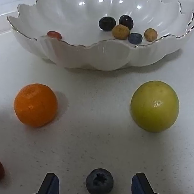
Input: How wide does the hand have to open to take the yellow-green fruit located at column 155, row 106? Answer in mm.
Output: Approximately 47 mm.
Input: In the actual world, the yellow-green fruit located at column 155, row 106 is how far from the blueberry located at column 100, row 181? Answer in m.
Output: Roughly 0.080 m in a straight line.
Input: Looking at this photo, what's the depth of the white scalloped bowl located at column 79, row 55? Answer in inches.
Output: Somewhere near 7.8 in.
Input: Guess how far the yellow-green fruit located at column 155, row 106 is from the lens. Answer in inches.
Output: About 6.6 in.
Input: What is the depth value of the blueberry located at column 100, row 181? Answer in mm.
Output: Depth: 147 mm.
